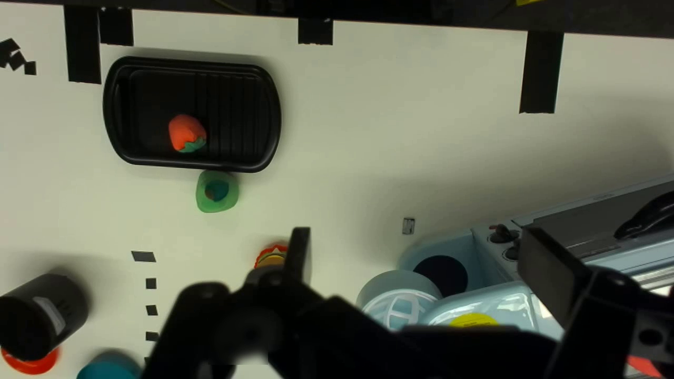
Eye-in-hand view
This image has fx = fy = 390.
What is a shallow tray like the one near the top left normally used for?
It is normally used for holding or serving food or other small items.

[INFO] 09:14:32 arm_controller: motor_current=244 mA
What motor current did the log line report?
244 mA

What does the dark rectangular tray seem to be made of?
It seems to be made of black plastic or dark coated metal.

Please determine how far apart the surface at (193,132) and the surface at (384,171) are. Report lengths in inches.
~11.1 inches.

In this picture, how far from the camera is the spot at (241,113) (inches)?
~22.4 inches.

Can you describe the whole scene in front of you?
I'm looking down at a white surface with strips and small pieces of black tape on it. A black tray holding a red, strawberry-like object is at the upper left, with a green object just below it. Dark gripper parts fill much of the bottom, with a light blue toy-like sink area and a silvery appliance-like object at the lower right.

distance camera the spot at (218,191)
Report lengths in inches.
~21.0 inches.

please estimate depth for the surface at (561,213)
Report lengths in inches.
~20.4 inches.

